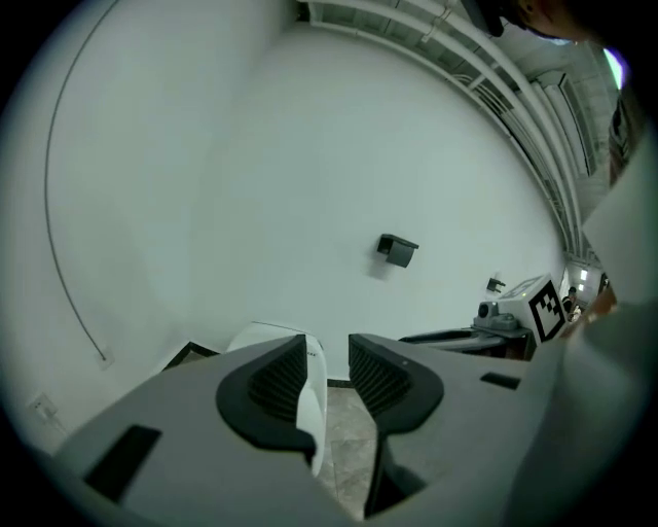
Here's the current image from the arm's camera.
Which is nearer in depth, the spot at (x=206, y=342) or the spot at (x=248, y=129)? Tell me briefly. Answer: The spot at (x=248, y=129), it seems.
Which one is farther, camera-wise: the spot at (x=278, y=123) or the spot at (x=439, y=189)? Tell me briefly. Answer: the spot at (x=439, y=189)
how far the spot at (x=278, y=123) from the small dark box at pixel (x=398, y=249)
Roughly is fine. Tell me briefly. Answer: Approximately 906 millimetres.
